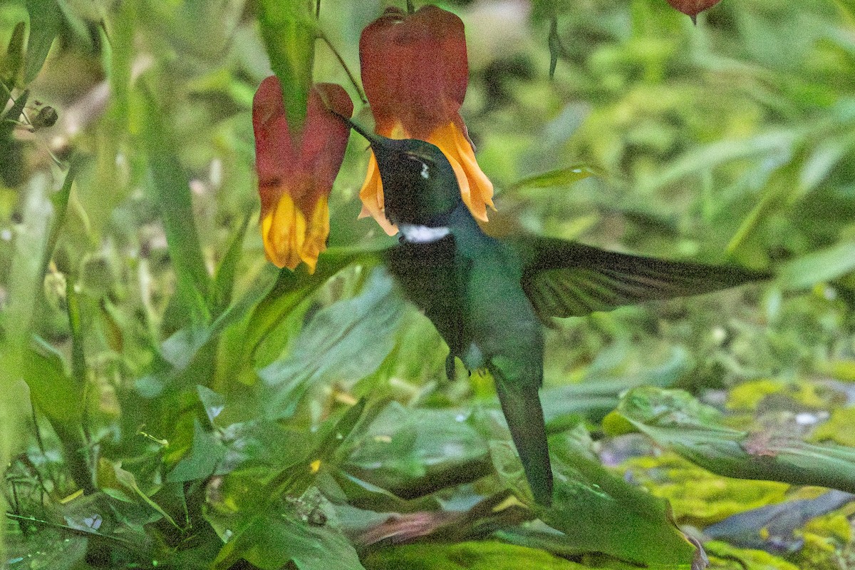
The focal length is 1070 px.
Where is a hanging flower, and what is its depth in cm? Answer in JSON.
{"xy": [296, 170], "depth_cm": 27.6}
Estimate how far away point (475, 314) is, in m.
0.272
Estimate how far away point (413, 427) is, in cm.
34.8
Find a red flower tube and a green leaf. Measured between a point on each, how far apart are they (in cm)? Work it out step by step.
Red flower tube: at (420, 97), depth ≈ 26.9 cm
Green leaf: at (177, 215), depth ≈ 31.2 cm
Offset across the image ≈ 7.6 cm
Depth offset = 31.2 − 26.9 = 4.3 cm
Straight-line distance = √(offset across the image² + depth offset²) = √(7.6² + 4.3²) = 8.7 cm
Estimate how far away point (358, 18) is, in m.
0.274
